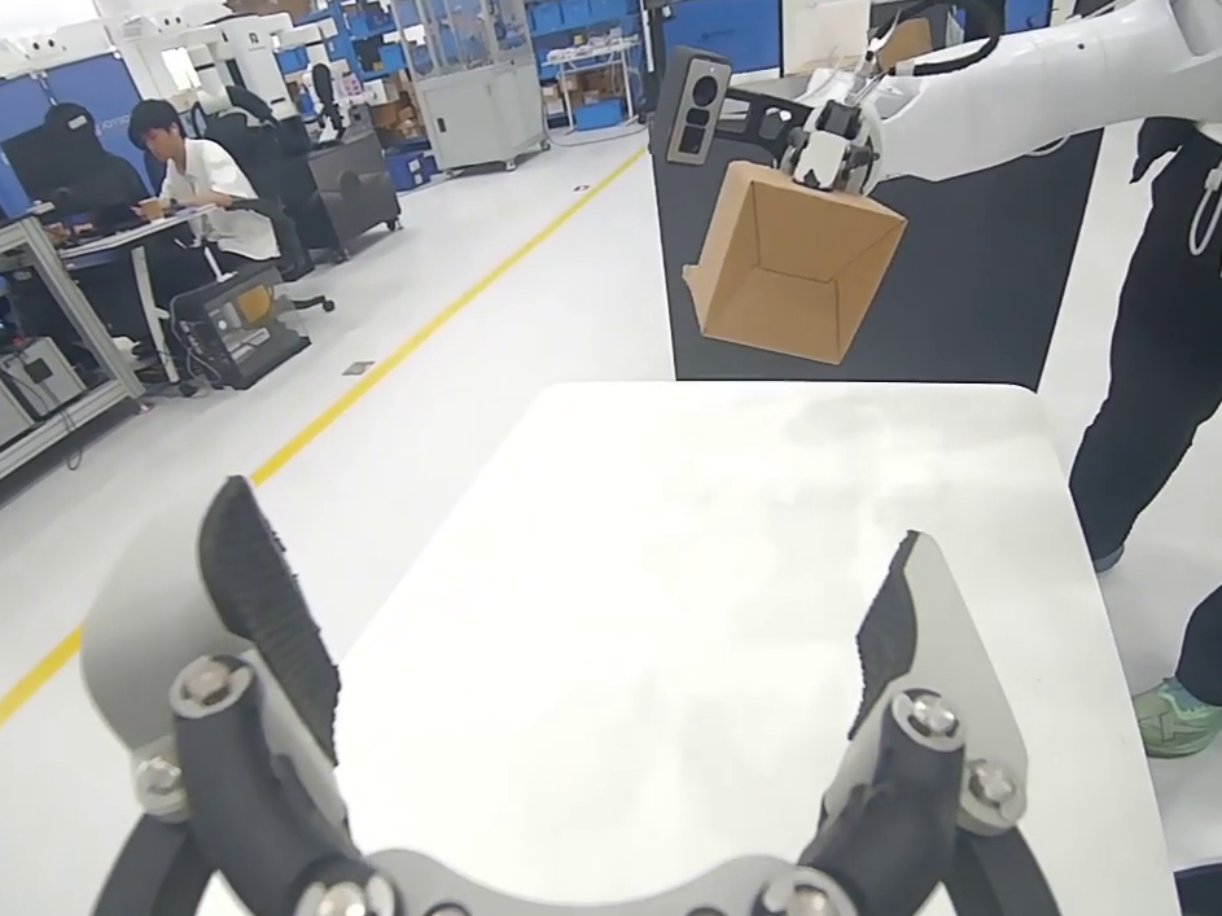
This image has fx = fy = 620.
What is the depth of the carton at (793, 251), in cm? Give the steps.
Physical size ≈ 8.2 cm
Edges: (753, 348), (818, 194)
Size in pixels = √((818 - 753)² + (348 - 194)²) = 167 px
Distance from the camera = focal length · physical size / size in pixels = 620 · 8.2 / 167 = 30.4 cm
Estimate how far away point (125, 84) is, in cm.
426.4
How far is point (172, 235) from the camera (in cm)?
276.2
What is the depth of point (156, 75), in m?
4.626
